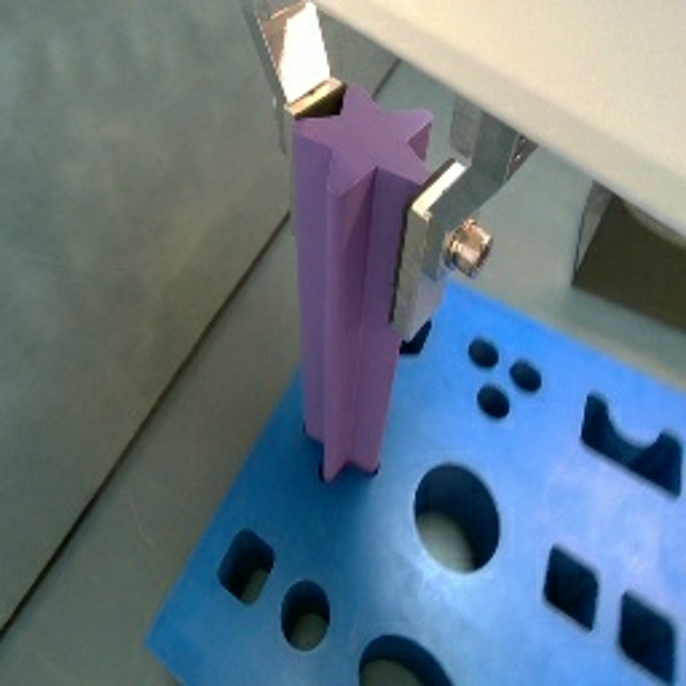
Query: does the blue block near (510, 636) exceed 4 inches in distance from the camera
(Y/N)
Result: Y
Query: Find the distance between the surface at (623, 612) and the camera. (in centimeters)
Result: 20.0 centimeters
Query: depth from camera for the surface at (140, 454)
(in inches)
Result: 11.1 inches
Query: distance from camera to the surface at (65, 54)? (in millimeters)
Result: 272 millimeters
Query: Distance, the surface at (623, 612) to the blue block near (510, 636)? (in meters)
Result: 0.063 meters
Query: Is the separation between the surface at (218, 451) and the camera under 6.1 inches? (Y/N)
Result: N
